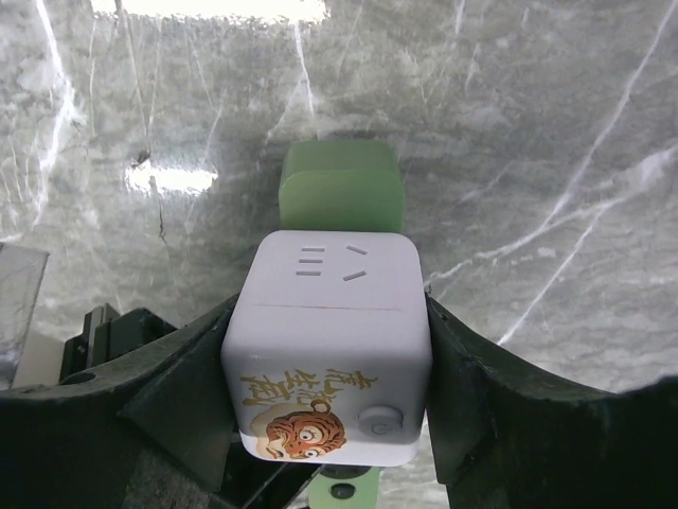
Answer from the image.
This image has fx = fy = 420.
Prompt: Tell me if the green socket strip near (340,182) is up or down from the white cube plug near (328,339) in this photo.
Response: up

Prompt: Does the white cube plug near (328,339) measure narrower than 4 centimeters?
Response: no

